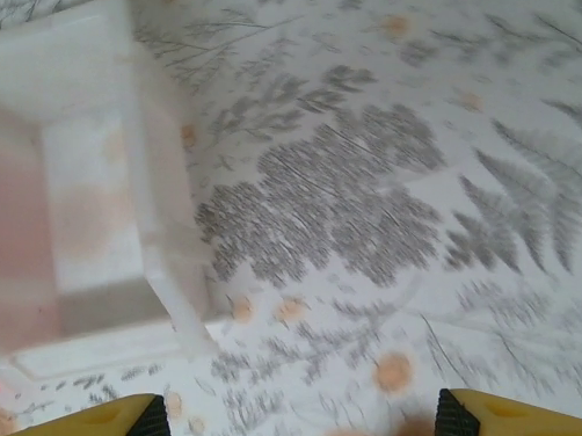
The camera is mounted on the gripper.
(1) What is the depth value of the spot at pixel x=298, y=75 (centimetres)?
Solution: 28.7 cm
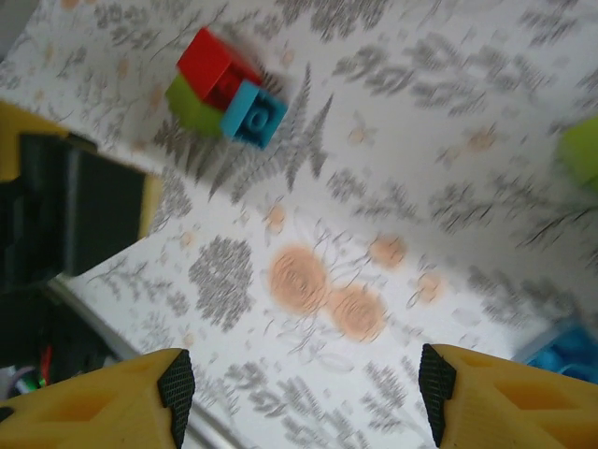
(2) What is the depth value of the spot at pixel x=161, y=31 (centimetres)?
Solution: 29.5 cm
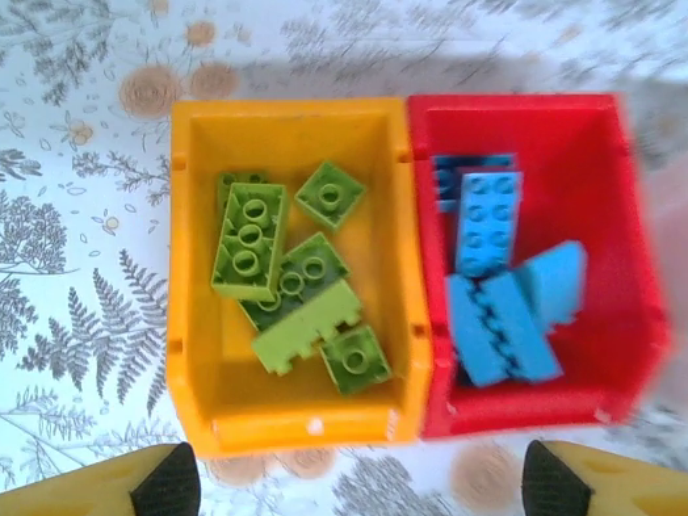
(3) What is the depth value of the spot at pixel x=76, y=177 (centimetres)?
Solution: 32.9 cm
